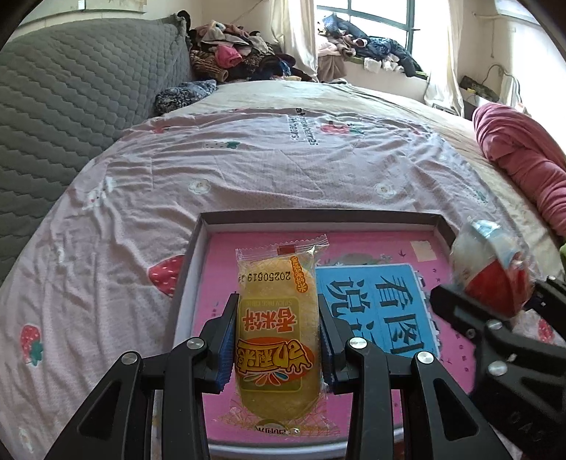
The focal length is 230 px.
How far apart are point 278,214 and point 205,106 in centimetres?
72.9

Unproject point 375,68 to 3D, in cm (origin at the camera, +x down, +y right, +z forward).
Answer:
(-178.3, 100.9, 185.5)

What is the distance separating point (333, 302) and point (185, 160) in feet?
1.11

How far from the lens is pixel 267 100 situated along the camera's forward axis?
29.70 inches

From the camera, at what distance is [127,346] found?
0.16 metres

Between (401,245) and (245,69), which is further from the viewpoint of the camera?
(245,69)

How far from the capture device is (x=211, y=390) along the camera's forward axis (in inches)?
2.44

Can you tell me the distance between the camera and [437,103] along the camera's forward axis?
1.80 metres

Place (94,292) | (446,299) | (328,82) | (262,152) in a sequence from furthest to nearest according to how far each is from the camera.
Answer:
(328,82) > (262,152) > (94,292) > (446,299)

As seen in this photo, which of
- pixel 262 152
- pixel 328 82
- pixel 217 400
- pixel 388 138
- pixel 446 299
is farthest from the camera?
pixel 328 82

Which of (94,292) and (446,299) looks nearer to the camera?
(446,299)

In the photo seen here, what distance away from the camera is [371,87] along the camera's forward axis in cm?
202.6

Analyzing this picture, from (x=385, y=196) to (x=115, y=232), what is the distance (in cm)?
38.8

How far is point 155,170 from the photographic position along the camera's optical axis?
35.5cm

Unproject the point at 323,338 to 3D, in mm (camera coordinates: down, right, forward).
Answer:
(44, 17, 84)

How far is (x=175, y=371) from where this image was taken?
5.7 centimetres

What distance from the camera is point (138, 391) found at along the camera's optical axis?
48 millimetres

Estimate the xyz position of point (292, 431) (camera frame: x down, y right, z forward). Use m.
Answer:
(0.082, 0.004, 0.065)

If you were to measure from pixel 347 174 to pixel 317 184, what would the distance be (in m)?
0.06

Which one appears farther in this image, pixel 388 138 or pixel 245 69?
pixel 245 69

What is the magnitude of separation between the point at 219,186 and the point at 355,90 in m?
1.10

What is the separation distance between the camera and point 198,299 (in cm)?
19.6

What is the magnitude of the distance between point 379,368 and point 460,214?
34.8 cm
